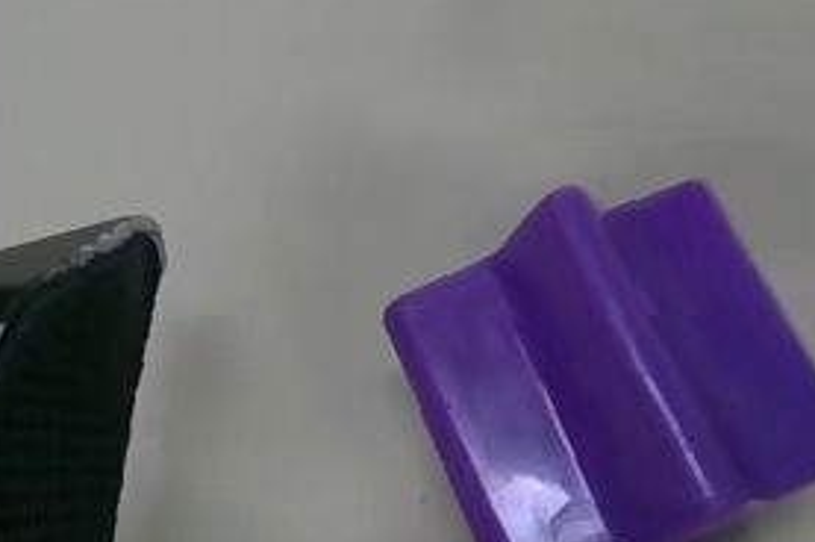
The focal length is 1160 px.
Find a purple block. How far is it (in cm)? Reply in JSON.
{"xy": [613, 378], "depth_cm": 9.3}
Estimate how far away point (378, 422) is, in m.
0.111
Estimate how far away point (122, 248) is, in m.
0.092
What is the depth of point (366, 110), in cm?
13.0
